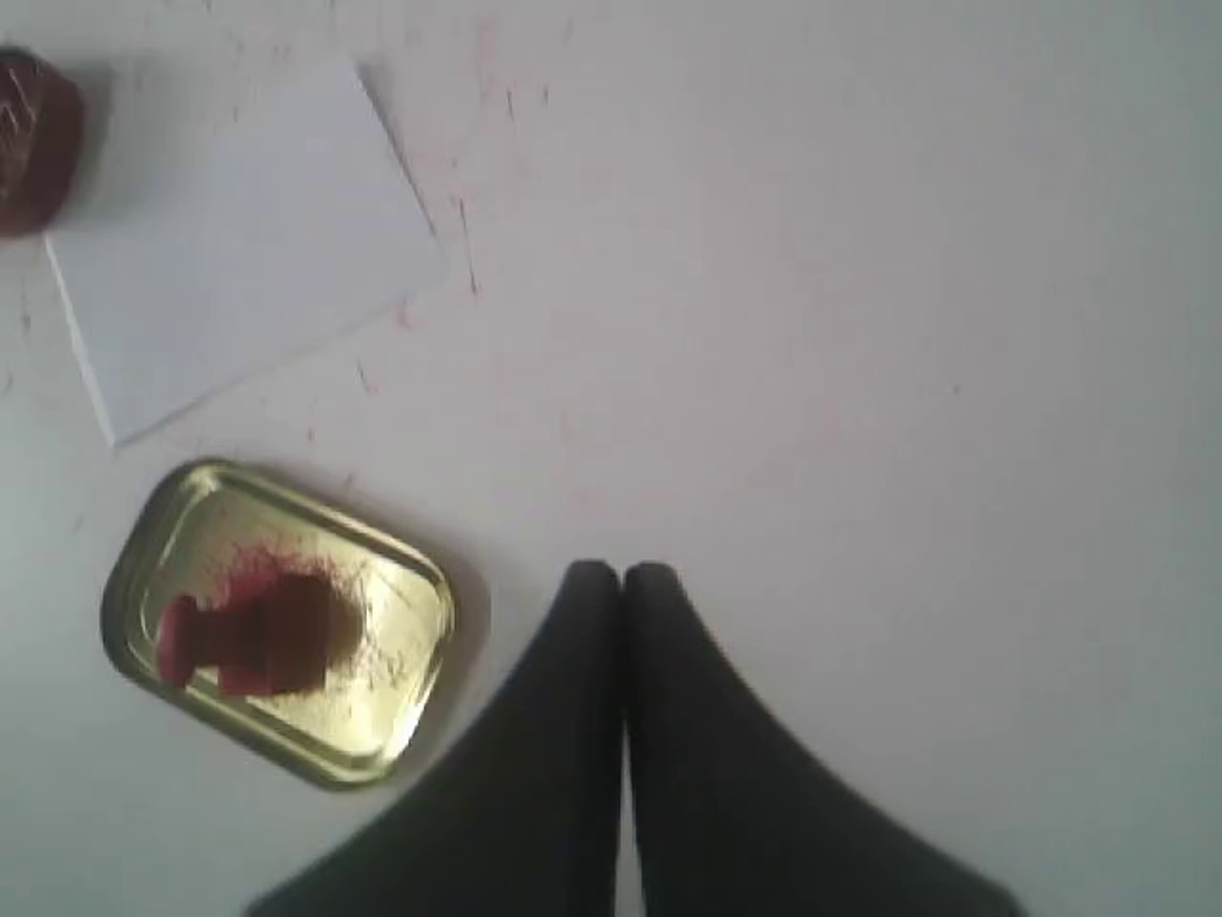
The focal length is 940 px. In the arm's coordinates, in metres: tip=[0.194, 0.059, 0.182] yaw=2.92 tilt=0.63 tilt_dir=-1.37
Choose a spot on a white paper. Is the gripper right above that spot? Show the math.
White paper: pixel (239, 239)
Where the gripper would land: (769, 651)
Error right in the image ≈ -0.203 m
Error up in the image ≈ 0.153 m
Image right, in the arm's axes = (cos(yaw), sin(yaw)) = (cos(2.92), sin(2.92)) = (-0.976, 0.220)
Image up, in the arm's axes = (-sin(yaw), cos(yaw)) = (-0.220, -0.976)
Move = error right · image right + error up · image up = -0.203 · (-0.976, 0.220) + 0.153 · (-0.220, -0.976) = (0.164, -0.194) m
Target = tip + move = (0.194, 0.059) + (0.164, -0.194) = (0.358, -0.135) m
Distance to move = √(0.164² + (-0.194)²) = 0.254 m
Lined up (within 0.02 m)? 0.254 ≥ 0.02, so no
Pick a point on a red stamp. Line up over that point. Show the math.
Red stamp: pixel (239, 640)
Where the gripper would land: (769, 651)
Error right in the image ≈ -0.160 m
Error up in the image ≈ 0.001 m
Image right, in the arm's axes = (cos(yaw), sin(yaw)) = (cos(2.92), sin(2.92)) = (-0.976, 0.220)
Image up, in the arm's axes = (-sin(yaw), cos(yaw)) = (-0.220, -0.976)
Move = error right · image right + error up · image up = -0.160 · (-0.976, 0.220) + 0.001 · (-0.220, -0.976) = (0.156, -0.036) m
Target = tip + move = (0.194, 0.059) + (0.156, -0.036) = (0.350, 0.023) m
Distance to move = √(0.156² + (-0.036)²) = 0.160 m
Lined up before moving (within 0.02 m)? 0.160 ≥ 0.02, so no
